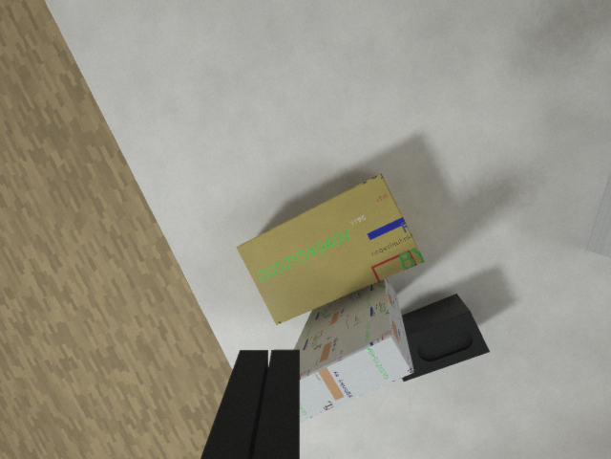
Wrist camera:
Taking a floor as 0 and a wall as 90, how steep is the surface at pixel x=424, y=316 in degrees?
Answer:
90
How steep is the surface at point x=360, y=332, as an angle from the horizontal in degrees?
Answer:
90
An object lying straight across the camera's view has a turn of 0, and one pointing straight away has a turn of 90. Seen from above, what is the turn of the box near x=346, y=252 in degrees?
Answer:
27
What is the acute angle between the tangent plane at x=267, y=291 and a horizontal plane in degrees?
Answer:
0
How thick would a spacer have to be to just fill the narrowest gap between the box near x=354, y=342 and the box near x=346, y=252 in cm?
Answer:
0.6
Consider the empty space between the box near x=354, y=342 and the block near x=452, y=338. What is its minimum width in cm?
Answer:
1.6
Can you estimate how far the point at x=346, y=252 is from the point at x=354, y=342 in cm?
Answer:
7.4
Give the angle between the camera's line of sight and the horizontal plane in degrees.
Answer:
76
